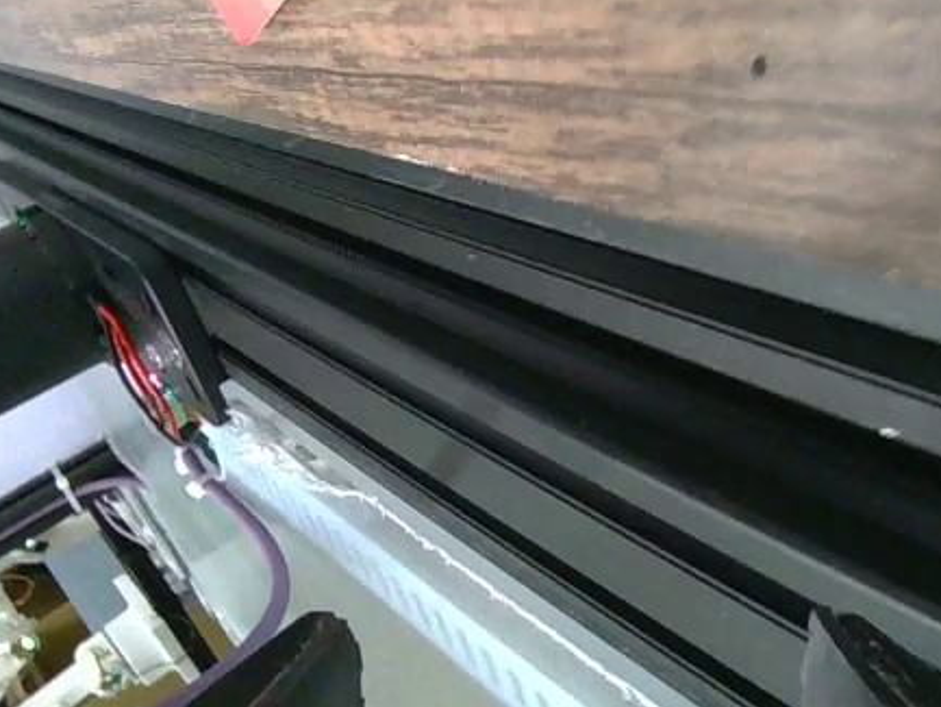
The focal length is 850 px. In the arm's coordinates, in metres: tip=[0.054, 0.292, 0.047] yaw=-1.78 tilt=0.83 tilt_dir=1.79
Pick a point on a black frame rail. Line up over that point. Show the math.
Black frame rail: at (700, 436)
Spot straight below the gripper: (816, 443)
Error right in the image: about -0.017 m
Error up in the image: about -0.009 m
Image right, in the arm's axes = (cos(yaw), sin(yaw)) = (cos(-1.78), sin(-1.78)) = (-0.208, -0.978)
Image up, in the arm's axes = (-sin(yaw), cos(yaw)) = (0.978, -0.208)
Move = error right * image right + error up * image up = -0.017 * (-0.208, -0.978) + (-0.009) * (0.978, -0.208) = (-0.005, 0.018) m
Goal = tip + move = (0.054, 0.292) + (-0.005, 0.018) = (0.049, 0.310) m
Length of the move = sqrt((-0.005)^2 + 0.018^2) = 0.019 m
Already lined up (within 0.02 m)? 0.019 < 0.02, so yes
